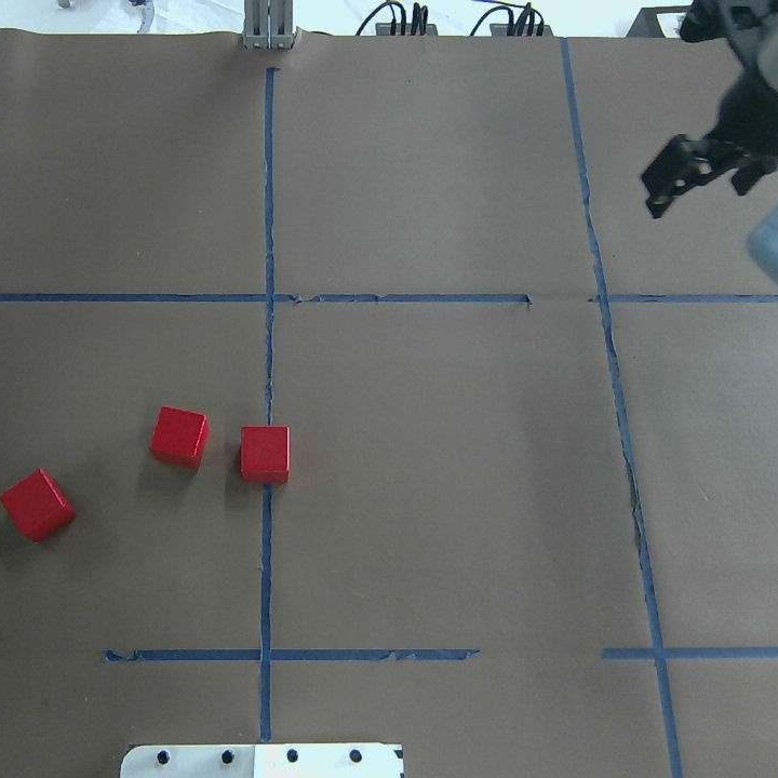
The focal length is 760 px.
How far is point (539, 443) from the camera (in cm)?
83.5
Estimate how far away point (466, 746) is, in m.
0.730
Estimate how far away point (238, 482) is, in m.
0.819
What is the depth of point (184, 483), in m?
0.819
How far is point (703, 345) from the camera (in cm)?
88.5
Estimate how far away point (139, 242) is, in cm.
92.8
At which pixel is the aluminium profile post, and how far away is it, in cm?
(268, 25), 99.2 cm
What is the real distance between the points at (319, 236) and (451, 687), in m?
0.532
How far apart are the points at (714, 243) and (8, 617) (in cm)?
92.3
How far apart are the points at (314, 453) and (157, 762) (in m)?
0.341
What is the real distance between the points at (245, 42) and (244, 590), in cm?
71.8
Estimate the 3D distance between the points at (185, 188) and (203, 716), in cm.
61.1
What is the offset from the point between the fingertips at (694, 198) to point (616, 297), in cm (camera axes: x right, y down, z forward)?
-0.1, 7.6, 17.0
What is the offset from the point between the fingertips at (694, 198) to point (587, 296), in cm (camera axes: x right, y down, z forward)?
-3.5, 7.4, 17.1
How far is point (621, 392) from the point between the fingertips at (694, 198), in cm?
22.8
